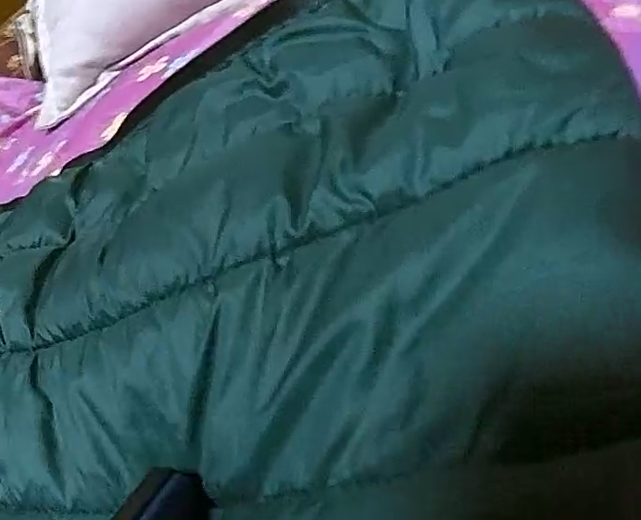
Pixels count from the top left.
In this picture, how far from the camera is pixel <95, 79>?
A) 12 cm
B) 35 cm
C) 60 cm
D) 20 cm
C) 60 cm
what depth is pixel <13, 71> at
A) 82 cm
B) 47 cm
A) 82 cm
How far into the scene is pixel <225, 274>, counting from the camera?
A) 5 cm
B) 7 cm
C) 11 cm
C) 11 cm
Is pixel <154, 125> more remote from the camera than pixel <427, 407>?
A) No
B) Yes
B) Yes
Tell me the distance from the viewpoint to pixel <105, 421>.
A) 11 cm
B) 6 cm
C) 2 cm
D) 3 cm
A) 11 cm
